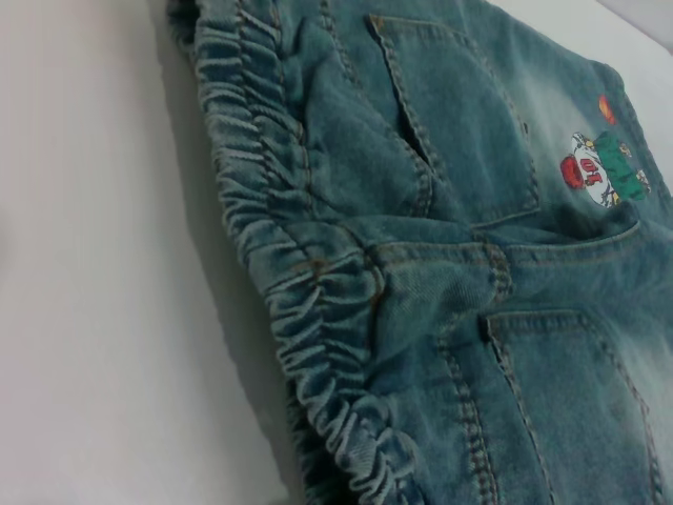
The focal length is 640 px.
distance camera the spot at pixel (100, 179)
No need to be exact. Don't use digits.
Twenty-three centimetres.
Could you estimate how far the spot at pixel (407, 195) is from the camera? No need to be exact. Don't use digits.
Thirty-one centimetres.
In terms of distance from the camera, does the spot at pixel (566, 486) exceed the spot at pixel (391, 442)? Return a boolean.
True
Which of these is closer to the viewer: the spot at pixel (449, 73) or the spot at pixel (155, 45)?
The spot at pixel (155, 45).
